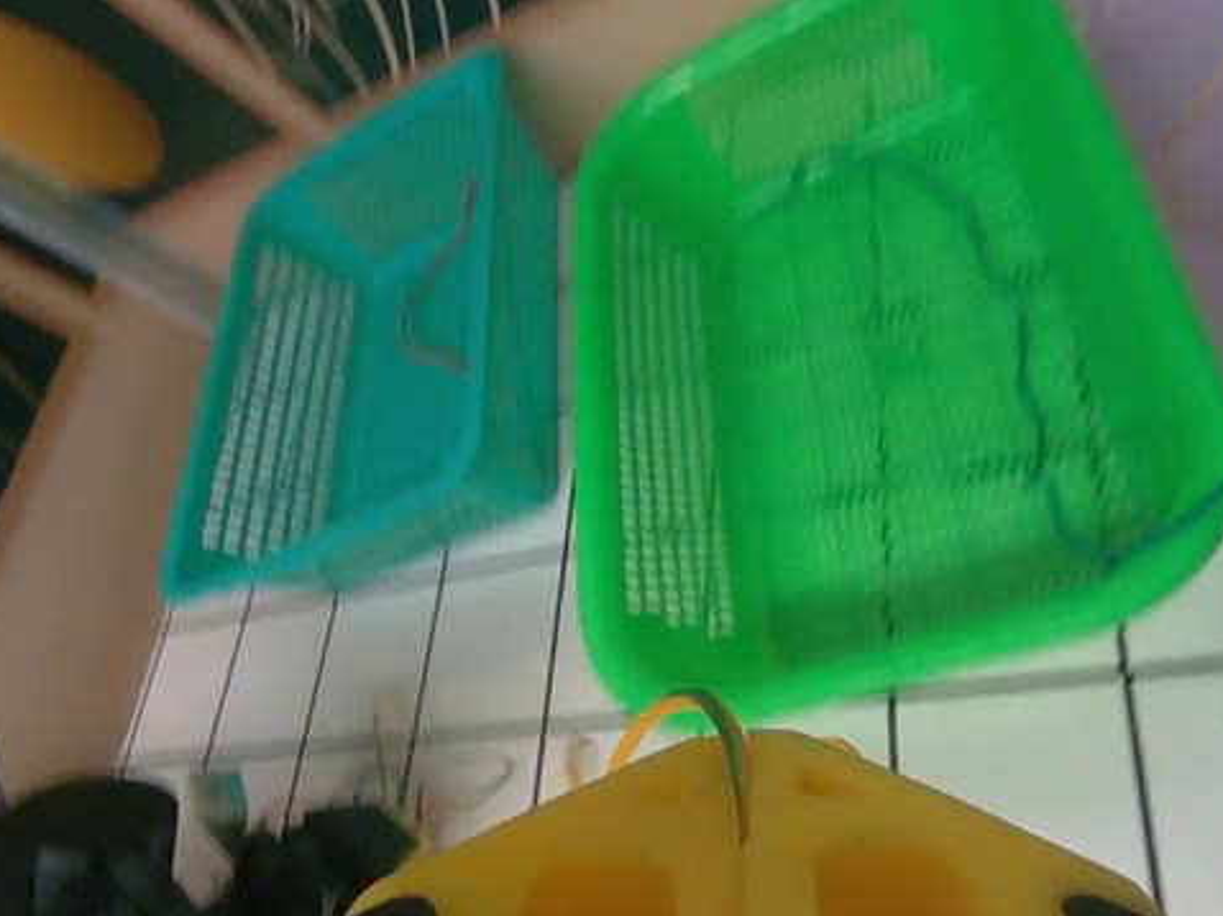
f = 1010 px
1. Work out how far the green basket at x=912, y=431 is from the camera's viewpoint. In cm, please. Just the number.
49.6
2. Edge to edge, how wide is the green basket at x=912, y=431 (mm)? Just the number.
262
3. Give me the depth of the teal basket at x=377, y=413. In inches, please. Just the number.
29.2
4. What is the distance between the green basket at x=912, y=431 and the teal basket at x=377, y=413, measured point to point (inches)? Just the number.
16.7
